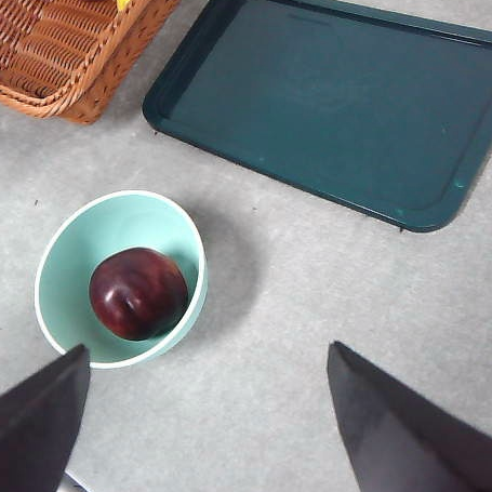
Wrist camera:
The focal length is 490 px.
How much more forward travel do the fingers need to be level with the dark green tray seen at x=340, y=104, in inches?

11.1

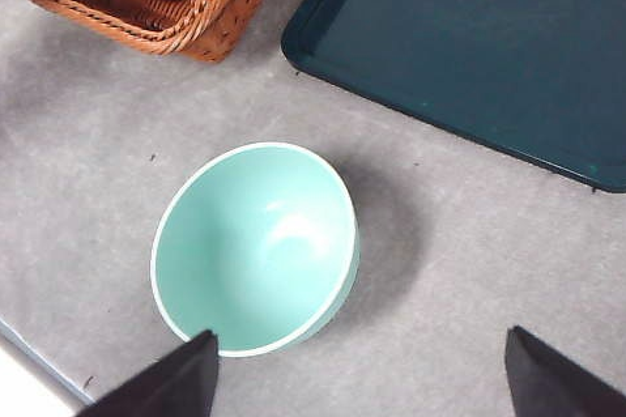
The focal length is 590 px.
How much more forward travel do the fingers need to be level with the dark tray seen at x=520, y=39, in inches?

11.0

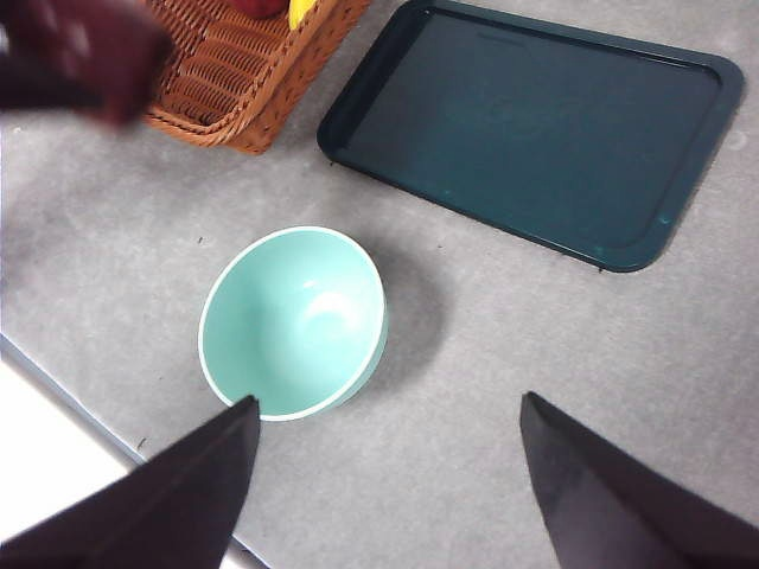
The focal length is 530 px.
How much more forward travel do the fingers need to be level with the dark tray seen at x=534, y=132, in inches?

11.0

